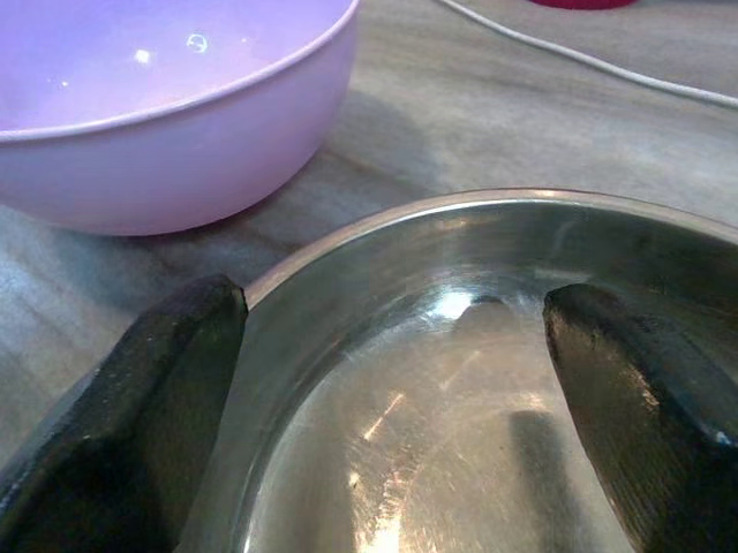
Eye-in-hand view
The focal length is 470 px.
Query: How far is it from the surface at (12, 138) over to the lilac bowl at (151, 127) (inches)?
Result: 1.0 in.
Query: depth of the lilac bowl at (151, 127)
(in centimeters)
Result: 9.4 cm.
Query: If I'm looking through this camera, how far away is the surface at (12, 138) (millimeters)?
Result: 87 mm.
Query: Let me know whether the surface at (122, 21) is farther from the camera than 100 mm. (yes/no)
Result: Yes.
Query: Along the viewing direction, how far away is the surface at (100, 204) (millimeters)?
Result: 110 mm.
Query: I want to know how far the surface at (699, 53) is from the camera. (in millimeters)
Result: 219 mm.
